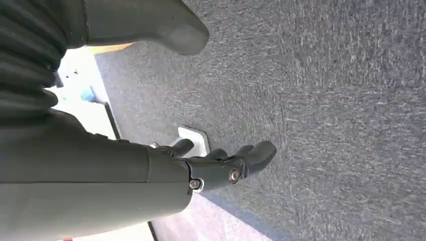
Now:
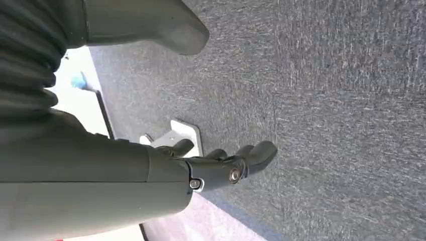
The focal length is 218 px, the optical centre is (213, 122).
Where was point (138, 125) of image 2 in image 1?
[146, 134]
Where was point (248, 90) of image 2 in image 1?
[254, 92]
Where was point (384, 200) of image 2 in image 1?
[406, 199]
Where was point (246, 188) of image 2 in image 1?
[258, 192]
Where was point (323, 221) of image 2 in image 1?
[341, 224]
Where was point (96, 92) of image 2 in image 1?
[105, 104]
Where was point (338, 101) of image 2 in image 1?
[349, 97]
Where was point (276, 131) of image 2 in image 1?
[285, 132]
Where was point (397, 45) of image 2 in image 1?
[408, 34]
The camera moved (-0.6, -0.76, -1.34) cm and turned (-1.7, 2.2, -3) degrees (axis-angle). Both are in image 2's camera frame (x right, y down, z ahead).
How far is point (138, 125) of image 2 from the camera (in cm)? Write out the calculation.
Match in image 1: (146, 134)
Lens distortion: small
Corrected for the turn = (146, 134) rotated by (1.7, -2.2, 3) degrees = (136, 124)
Shift in x = 136 - 138 = -2 px, too small to triangulate
Depth by eye ≈ 196.9 cm
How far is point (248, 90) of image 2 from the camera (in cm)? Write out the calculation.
Match in image 1: (254, 92)
Lens distortion: small
Corrected for the turn = (254, 92) rotated by (1.7, -2.2, 3) degrees = (247, 88)
Shift in y = 88 - 90 = -2 px, too small to triangulate
Depth by eye ≈ 86.3 cm
